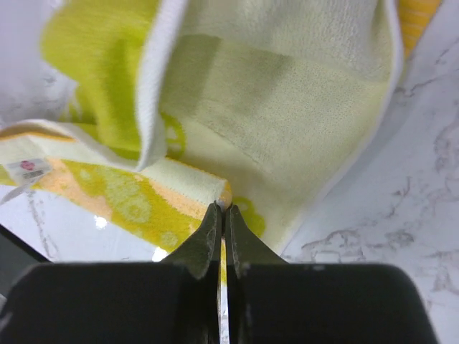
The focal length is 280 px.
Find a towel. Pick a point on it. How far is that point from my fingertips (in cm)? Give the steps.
Where the fingertips would meet: at (224, 211), depth ~ 14.9 cm
Towel: at (265, 94), depth ~ 14.2 cm
Forward = object depth - fingertip depth = 14.2 - 14.9 = -0.7 cm
Right of the fingertips ~ 2.1 cm
Down from the fingertips ~ -6.0 cm
Straight-line distance = sqrt(forward**2 + right**2 + down**2) = sqrt((-0.7)**2 + 2.1**2 + (-6.0)**2) = 6.4 cm
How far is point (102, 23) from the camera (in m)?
0.085
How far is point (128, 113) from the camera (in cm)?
10.7
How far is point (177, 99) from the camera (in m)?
0.159
